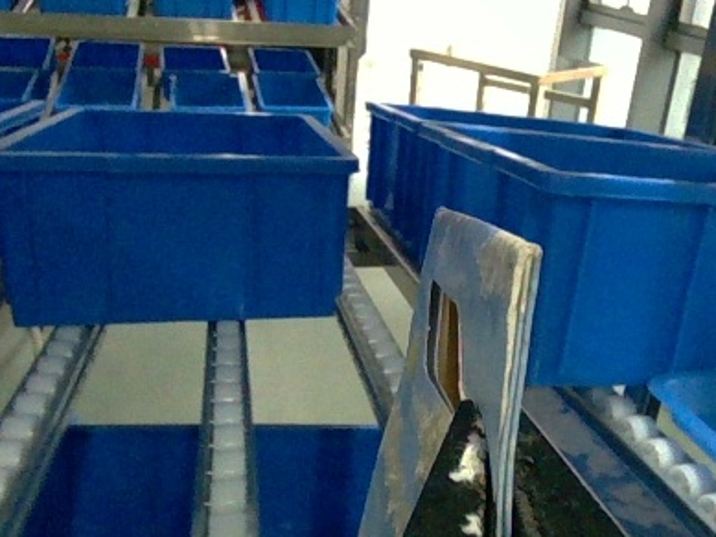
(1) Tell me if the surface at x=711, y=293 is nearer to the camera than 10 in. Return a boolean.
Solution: False
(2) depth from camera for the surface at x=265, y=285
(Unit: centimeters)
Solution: Approx. 75.9 cm
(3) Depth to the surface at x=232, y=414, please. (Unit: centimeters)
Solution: Approx. 58.6 cm
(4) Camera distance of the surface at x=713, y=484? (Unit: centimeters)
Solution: Approx. 48.9 cm
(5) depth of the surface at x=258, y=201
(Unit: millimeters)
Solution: Approx. 727 mm
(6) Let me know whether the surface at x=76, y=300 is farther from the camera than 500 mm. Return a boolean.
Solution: True
